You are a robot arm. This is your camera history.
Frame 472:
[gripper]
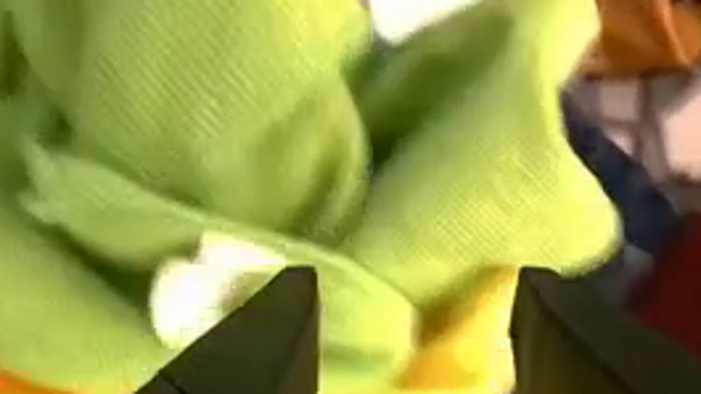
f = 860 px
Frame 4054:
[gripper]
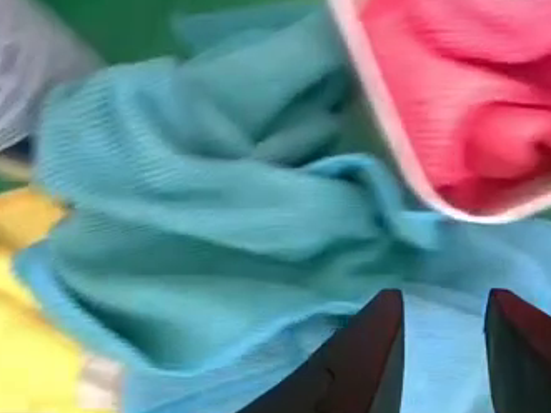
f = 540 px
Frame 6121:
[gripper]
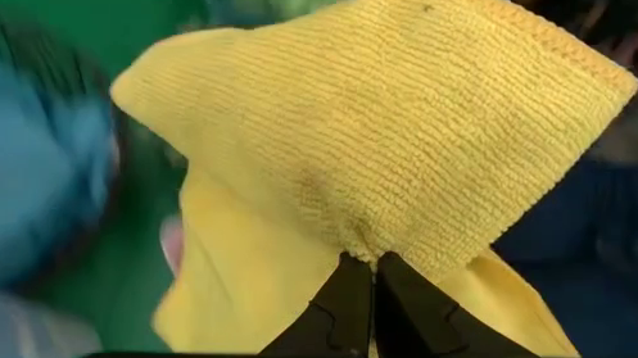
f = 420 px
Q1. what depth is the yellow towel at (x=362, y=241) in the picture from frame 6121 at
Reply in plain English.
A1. 11.6 centimetres from the camera.

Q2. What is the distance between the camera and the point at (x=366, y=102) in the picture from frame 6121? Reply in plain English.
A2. About 11.8 centimetres.

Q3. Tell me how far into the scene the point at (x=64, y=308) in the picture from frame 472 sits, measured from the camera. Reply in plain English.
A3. Looks like 16.9 centimetres.

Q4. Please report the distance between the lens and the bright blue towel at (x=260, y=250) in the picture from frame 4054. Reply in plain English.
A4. About 19.9 centimetres.

